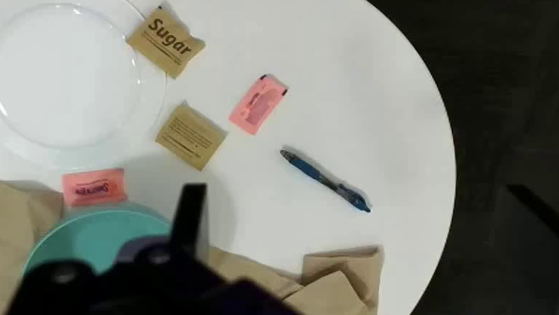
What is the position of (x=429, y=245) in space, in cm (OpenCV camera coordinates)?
(19.6, 11.6, 71.4)

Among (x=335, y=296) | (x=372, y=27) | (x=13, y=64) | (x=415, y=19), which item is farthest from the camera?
(x=415, y=19)

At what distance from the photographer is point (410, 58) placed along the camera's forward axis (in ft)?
1.971

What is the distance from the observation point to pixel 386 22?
22.66 inches

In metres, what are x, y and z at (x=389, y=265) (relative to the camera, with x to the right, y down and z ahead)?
(0.142, 0.140, 0.704)

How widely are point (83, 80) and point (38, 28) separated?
6.1cm

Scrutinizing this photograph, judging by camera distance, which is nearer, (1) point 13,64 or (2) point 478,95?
(1) point 13,64

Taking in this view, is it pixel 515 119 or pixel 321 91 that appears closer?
pixel 321 91

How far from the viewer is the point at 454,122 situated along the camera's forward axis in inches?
59.12

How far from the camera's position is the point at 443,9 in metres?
1.367

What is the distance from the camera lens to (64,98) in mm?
500

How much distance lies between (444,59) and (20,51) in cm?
117.1

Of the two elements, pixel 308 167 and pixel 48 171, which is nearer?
pixel 48 171

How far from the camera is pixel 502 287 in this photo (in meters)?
1.788

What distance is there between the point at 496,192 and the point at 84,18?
1.443 m

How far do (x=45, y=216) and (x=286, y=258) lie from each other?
0.926 ft

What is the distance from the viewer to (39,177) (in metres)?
0.521

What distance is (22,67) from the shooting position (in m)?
0.480

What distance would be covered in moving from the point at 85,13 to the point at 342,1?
255mm

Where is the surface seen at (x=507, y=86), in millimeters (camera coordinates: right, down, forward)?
(630, -197, 1507)

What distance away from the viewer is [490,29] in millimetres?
1426

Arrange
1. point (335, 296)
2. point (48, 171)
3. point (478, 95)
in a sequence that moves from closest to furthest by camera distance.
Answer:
point (48, 171) < point (335, 296) < point (478, 95)

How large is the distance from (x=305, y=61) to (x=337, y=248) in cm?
24.4
